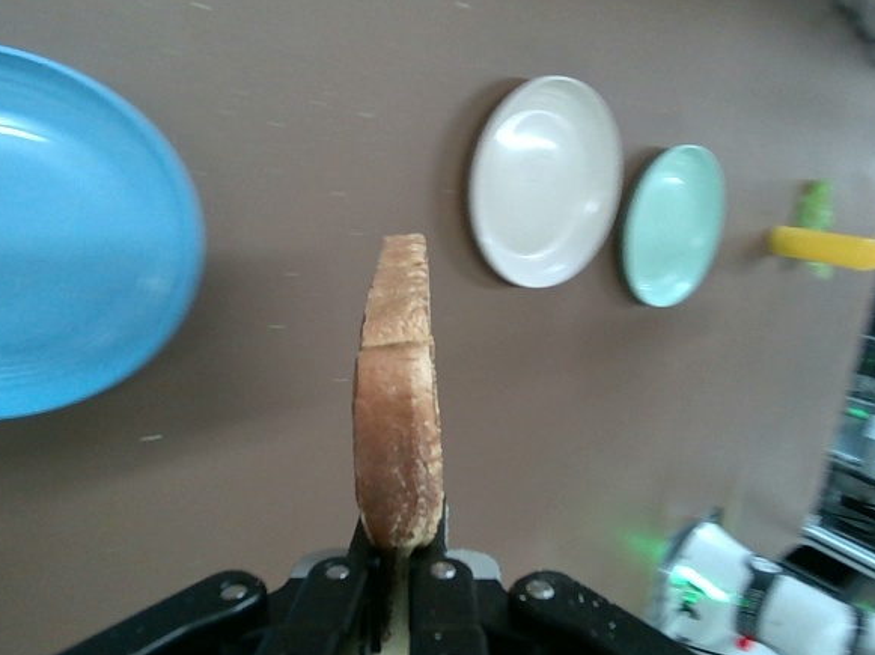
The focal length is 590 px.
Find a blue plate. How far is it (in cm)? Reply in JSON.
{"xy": [79, 234], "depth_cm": 33.9}
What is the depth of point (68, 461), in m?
0.37
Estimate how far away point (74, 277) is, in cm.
34.3
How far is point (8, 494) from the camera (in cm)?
35.8
